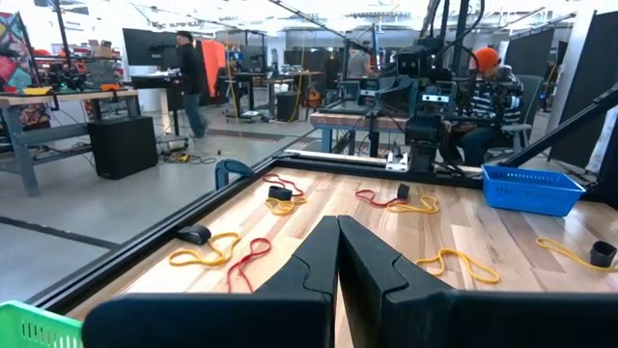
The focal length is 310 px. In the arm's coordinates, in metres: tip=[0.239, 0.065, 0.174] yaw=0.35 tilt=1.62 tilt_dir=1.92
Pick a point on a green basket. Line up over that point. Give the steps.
Green basket: at (33, 328)
Spot straight below the gripper: below the picture
Error right in the picture ≈ -0.233 m
Error up in the picture ≈ 0.101 m
Picture right, in the arm's axes = (cos(yaw), sin(yaw)) = (cos(0.35), sin(0.35)) = (0.939, 0.343)
Picture up, in the arm's axes = (-sin(yaw), cos(yaw)) = (-0.343, 0.939)
Move = error right · picture right + error up · picture up = -0.233 · (0.939, 0.343) + 0.101 · (-0.343, 0.939) = (-0.253, 0.015) m
Target = tip + move = (0.239, 0.065) + (-0.253, 0.015) = (-0.014, 0.080) m
Length of the move = √((-0.253)² + 0.015²) = 0.253 m
Lined up before moving (within 0.02 m)? 0.253 ≥ 0.02, so no
